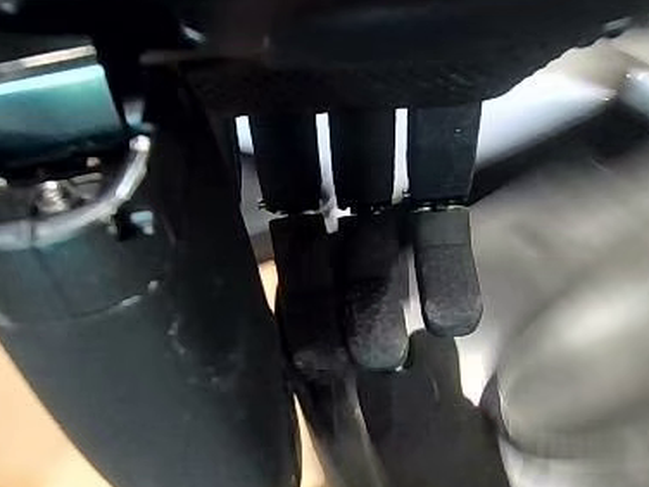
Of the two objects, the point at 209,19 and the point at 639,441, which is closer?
the point at 209,19

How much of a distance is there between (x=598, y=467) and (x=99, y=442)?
13.5cm

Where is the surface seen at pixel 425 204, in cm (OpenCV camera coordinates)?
(2.4, -0.9, 12.4)

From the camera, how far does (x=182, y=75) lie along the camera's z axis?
0.202 feet

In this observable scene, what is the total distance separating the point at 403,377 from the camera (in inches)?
4.51

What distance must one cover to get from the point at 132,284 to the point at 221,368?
0.057 feet

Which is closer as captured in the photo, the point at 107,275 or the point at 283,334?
the point at 107,275

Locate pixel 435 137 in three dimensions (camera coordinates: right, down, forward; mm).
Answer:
(25, -24, 120)

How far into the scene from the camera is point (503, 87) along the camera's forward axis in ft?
0.25

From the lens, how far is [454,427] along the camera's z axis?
0.13 meters

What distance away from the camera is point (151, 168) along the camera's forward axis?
0.05m

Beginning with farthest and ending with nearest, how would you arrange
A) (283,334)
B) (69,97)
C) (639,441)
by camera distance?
(639,441), (283,334), (69,97)

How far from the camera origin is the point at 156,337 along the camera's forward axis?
57 millimetres

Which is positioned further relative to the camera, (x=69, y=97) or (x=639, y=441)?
(x=639, y=441)

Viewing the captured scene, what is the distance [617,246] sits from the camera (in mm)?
191

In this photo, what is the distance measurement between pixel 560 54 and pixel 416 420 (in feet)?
0.27

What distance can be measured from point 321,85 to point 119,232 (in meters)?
0.03

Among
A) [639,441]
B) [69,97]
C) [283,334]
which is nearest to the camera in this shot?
[69,97]

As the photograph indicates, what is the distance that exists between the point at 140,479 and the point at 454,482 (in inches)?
3.38

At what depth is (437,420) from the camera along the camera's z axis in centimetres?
12.2

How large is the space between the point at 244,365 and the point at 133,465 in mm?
20

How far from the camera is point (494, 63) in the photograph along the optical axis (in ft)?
0.22

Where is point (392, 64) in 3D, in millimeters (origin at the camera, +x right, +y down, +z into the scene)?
(8, -21, 63)
